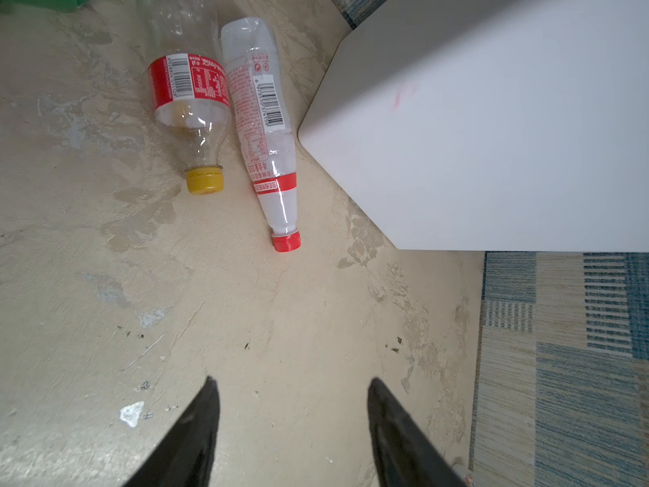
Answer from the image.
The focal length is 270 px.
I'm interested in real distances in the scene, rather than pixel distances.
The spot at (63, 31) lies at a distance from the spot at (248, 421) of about 0.351 metres.
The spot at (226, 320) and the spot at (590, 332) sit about 0.772 metres from each other.
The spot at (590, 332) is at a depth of 0.649 metres.
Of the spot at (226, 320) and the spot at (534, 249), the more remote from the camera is the spot at (534, 249).
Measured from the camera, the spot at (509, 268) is 0.794 metres away.
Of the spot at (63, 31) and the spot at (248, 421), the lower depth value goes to the spot at (63, 31).
